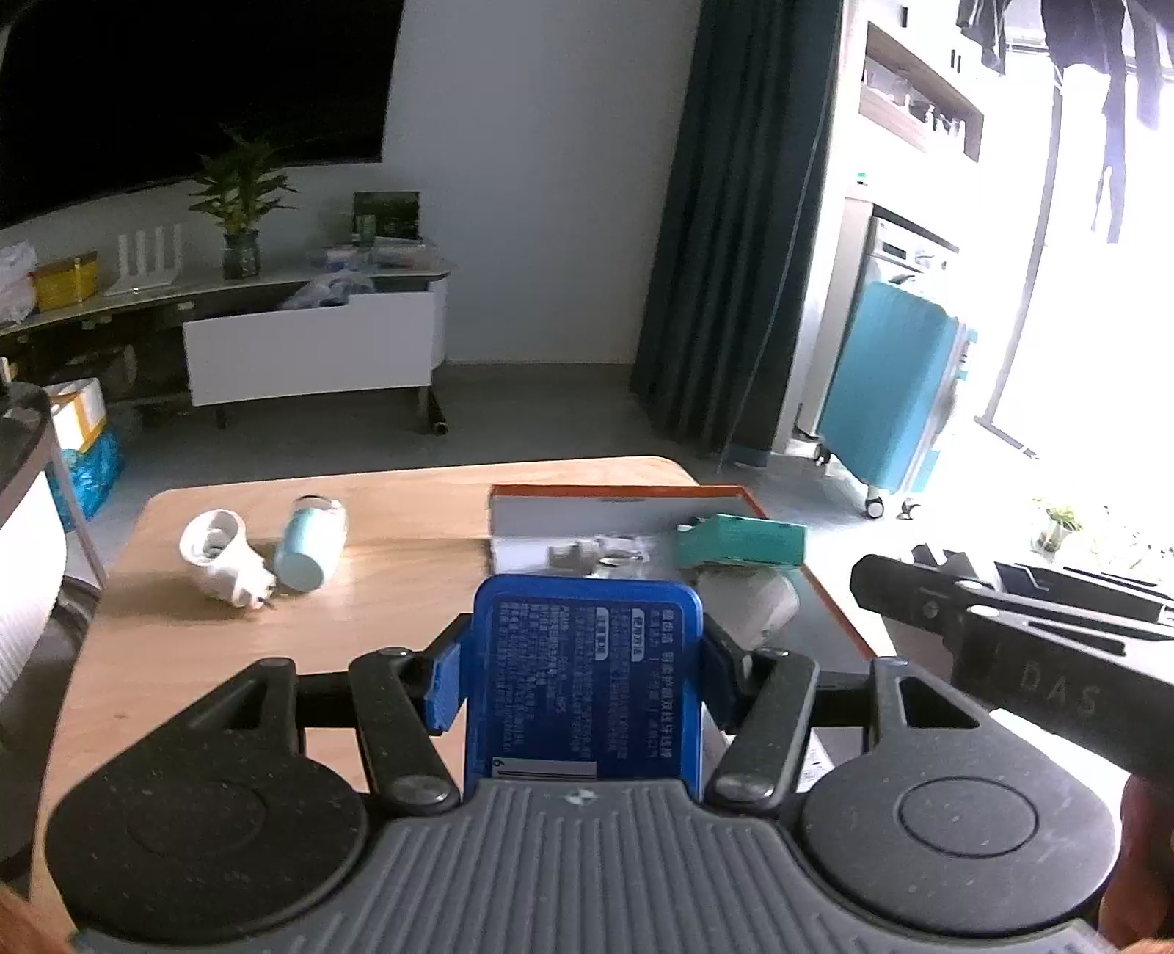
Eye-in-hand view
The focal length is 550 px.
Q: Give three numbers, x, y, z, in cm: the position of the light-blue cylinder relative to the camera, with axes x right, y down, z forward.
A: [-19.0, 2.8, 34.0]
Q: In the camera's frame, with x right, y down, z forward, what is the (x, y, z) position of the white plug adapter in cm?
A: [-25.9, 3.7, 31.9]
